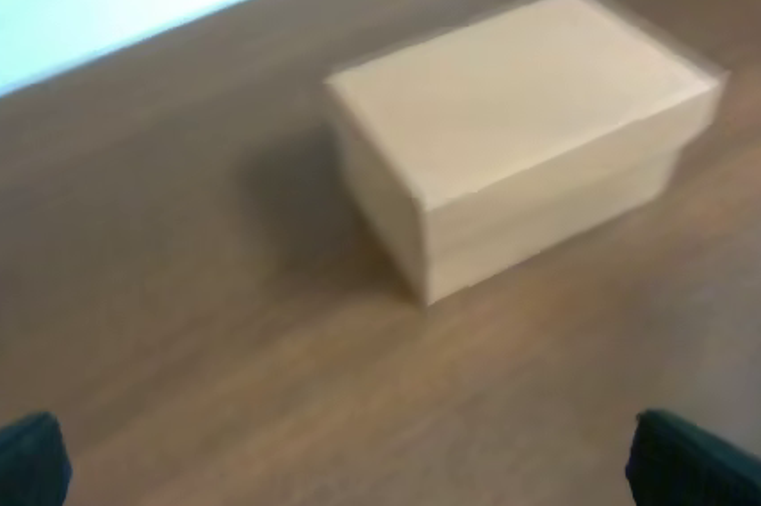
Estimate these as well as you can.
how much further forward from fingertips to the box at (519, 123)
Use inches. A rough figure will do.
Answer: 10 in
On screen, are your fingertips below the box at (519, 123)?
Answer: yes
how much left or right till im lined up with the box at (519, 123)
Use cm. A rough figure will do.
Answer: right 9 cm
